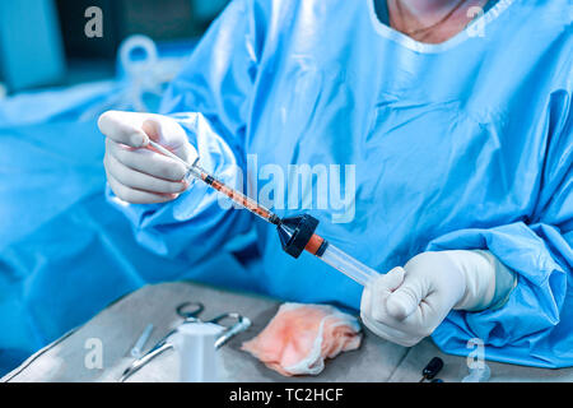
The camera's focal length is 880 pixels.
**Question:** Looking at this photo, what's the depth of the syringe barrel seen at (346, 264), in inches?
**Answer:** 32.5

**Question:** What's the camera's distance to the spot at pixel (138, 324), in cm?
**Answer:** 92.5

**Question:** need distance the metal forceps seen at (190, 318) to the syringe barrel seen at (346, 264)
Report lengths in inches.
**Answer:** 7.8

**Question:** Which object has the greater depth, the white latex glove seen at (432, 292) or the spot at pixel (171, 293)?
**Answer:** spot at pixel (171, 293)

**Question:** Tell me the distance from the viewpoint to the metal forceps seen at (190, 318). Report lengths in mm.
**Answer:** 930

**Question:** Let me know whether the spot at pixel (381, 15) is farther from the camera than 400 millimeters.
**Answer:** Yes.

